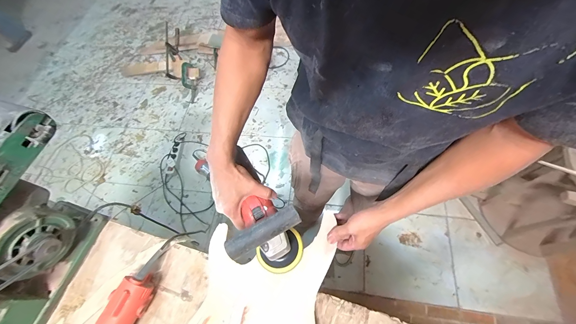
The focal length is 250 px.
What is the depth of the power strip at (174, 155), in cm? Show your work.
Edges: (180, 133), (167, 174)
True span ~ 26.7 cm
Apparent span = sqrt((180 - 167)**2 + (174 - 133)**2) = 43 px
Depth = focal length * true span / apparent span = 250 * 26.7 / 43 = 155.2 cm
